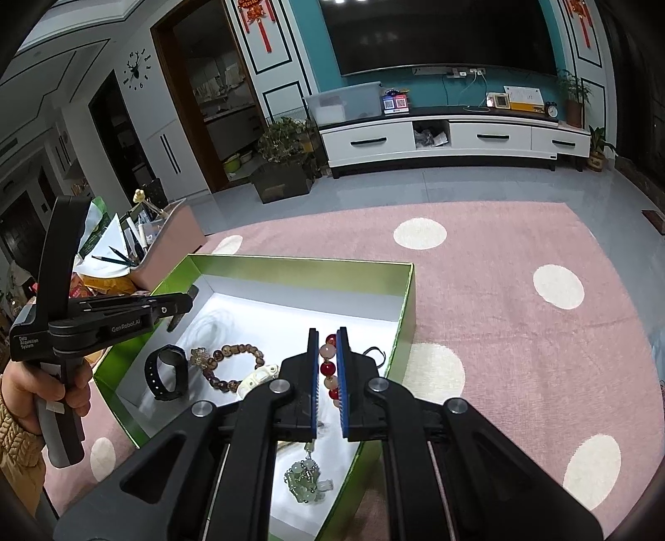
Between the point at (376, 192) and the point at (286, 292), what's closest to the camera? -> the point at (286, 292)
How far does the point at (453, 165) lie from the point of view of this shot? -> 1.46 m
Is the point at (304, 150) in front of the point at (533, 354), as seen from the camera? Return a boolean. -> false
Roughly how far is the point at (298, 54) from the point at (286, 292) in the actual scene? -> 1.95 m
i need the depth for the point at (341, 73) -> 1.41 m
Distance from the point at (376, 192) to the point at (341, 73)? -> 0.94 m
